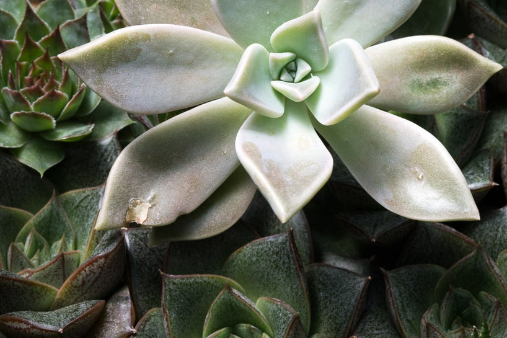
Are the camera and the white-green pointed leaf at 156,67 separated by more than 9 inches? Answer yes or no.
Yes.
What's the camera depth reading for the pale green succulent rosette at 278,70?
Roughly 13 inches.
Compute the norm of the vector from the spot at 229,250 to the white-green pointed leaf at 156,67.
Straight line: 2 inches.
